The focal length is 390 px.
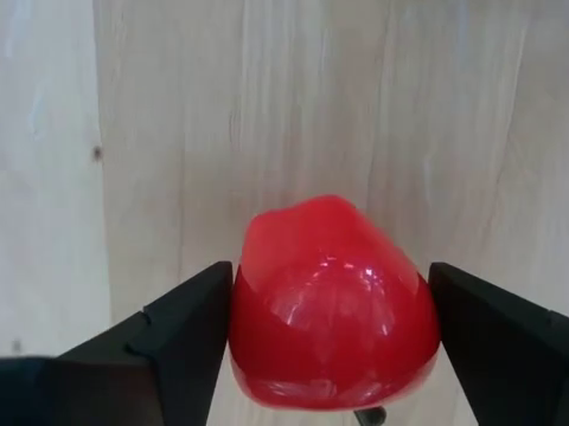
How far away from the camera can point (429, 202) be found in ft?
0.428

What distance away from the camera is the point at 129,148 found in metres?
0.127

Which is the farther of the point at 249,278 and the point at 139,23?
the point at 139,23

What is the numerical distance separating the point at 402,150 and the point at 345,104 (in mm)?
24

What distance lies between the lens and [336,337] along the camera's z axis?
0.085m

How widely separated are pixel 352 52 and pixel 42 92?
9.8 centimetres

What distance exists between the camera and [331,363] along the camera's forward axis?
0.085 metres

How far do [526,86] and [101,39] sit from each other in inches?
5.36

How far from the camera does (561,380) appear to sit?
0.059 meters

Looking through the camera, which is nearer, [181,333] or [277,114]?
[181,333]

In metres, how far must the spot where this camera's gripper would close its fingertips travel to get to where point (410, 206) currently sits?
0.043

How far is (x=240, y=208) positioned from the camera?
0.131 metres

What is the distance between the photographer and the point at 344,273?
0.088 meters

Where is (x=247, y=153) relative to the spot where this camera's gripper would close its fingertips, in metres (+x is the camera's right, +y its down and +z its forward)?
(-0.027, -0.040, 0.018)

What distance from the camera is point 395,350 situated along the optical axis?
85 millimetres

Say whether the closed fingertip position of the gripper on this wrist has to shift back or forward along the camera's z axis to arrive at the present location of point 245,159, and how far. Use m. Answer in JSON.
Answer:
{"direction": "forward", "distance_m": 0.019}

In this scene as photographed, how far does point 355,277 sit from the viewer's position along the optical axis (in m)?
0.088

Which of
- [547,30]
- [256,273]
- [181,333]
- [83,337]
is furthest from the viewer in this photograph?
[83,337]

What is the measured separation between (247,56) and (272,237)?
0.192 feet

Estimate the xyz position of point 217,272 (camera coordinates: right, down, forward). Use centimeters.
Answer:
(-1.7, 1.5, 9.9)

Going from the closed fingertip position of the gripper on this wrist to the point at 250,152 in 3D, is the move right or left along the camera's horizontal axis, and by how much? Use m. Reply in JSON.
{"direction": "left", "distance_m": 0.026}

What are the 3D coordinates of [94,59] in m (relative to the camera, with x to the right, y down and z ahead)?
(-0.059, -0.047, 0.121)

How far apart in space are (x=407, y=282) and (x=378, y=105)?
0.061 m

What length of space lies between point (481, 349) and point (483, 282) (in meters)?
0.017

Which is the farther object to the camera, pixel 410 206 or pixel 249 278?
pixel 410 206

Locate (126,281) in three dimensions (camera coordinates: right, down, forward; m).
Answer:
(-0.055, 0.024, 0.137)

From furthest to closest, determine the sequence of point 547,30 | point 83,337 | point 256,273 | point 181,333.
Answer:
point 83,337
point 547,30
point 256,273
point 181,333
